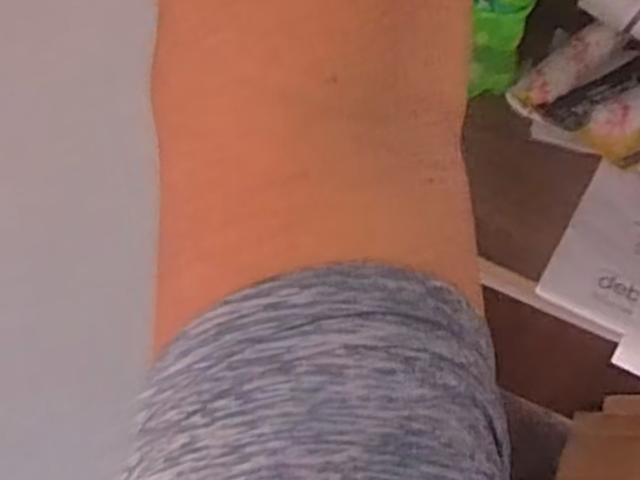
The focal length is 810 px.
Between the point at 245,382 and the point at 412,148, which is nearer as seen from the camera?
the point at 245,382

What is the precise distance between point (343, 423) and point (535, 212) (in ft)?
1.734

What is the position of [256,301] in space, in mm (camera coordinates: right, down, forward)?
(-13, 13, 166)

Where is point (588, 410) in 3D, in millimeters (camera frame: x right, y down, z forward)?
(447, 285, 1316)

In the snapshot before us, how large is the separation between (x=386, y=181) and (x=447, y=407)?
5.0 centimetres

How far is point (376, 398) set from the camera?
0.159 m

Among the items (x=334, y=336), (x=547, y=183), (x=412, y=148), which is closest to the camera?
(x=334, y=336)

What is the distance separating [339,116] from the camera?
0.176 metres

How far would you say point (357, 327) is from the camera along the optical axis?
161 millimetres

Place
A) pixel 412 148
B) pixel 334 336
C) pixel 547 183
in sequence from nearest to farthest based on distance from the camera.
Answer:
1. pixel 334 336
2. pixel 412 148
3. pixel 547 183

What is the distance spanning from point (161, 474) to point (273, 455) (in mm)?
28

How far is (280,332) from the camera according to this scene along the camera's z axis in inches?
6.40

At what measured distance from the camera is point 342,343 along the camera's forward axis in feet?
0.526

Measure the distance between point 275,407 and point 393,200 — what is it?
2.02 inches

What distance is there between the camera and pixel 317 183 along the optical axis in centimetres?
17.2

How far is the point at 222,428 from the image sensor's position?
0.162 meters

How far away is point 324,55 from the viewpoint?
176 mm

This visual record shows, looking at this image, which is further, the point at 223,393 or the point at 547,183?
the point at 547,183

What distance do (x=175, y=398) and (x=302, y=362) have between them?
2.9 centimetres

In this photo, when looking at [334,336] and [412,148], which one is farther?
[412,148]

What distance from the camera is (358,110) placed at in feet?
0.582

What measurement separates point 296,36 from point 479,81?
0.541 meters

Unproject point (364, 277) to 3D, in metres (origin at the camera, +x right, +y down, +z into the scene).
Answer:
(0.009, 0.008, 0.165)
